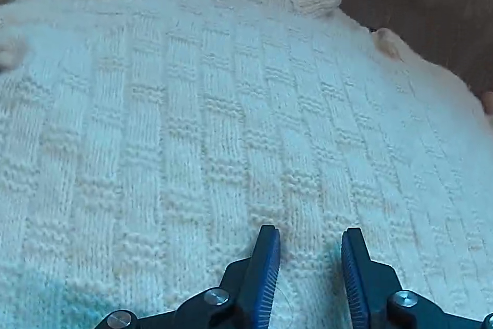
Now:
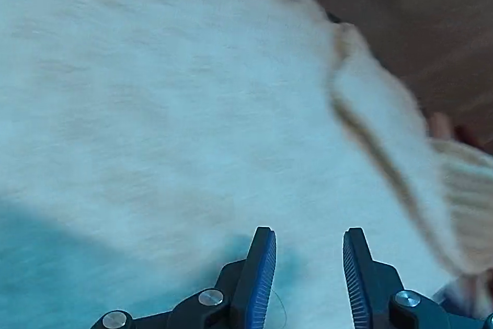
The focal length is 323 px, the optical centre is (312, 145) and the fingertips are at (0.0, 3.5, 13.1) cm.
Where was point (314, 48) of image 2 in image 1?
[362, 50]
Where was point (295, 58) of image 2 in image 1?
[349, 61]
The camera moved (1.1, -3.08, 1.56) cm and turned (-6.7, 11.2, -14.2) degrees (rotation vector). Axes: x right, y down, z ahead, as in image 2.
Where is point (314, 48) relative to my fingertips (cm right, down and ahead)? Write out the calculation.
In image 1: (362, 50)
Lens distortion: small
Corrected for the turn = (362, 50) rotated by (6.7, -11.2, 14.2) degrees = (327, 18)
Parallax in y = 18 − 48 = -30 px
Pixels from centre = 18 − 145 = -127 px
Depth = (focal length × move down − pixels from centre × move ahead) ÷ parallax = (323 × (-3.08) − (-127) × 1.56) ÷ (-30) = (-994.84 − (-198.12)) ÷ (-30) = -796.72 ÷ (-30) = 26.6 cm
Right of the camera ≈ 0.2 cm
Down from the camera ≈ -8.2 cm
From the fingertips = (right, down, depth) − fingertips = (0.2, -8.2, 26.6) − (0.0, 3.5, 13.1) = (0.2, -11.7, 13.5) cm
Between the fingers? no
